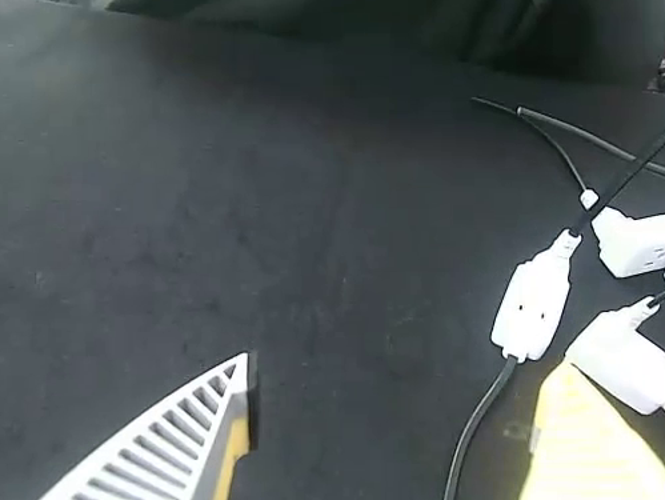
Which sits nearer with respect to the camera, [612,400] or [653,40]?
[612,400]

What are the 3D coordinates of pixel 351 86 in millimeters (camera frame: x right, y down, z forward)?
(13, -114, 428)

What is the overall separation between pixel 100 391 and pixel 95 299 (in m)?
0.054

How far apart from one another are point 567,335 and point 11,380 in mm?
292

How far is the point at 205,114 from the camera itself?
0.407 metres

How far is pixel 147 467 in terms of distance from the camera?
0.091 metres

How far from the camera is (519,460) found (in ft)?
0.971

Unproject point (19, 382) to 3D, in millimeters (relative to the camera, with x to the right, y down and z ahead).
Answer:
(-161, 68, 301)

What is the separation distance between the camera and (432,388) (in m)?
0.312

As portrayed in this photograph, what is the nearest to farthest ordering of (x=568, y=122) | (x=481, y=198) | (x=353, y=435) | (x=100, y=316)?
(x=353, y=435), (x=100, y=316), (x=481, y=198), (x=568, y=122)

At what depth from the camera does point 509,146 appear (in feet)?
1.327

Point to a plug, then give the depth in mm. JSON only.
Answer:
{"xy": [628, 363], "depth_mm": 308}

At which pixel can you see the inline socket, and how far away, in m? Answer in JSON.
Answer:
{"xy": [531, 312], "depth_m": 0.315}

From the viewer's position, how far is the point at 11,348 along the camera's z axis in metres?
0.310

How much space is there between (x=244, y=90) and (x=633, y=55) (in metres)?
0.265

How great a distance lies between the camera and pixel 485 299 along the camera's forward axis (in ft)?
1.123

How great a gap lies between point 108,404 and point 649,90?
417mm

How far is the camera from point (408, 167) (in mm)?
390

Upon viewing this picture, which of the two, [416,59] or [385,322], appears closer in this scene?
[385,322]
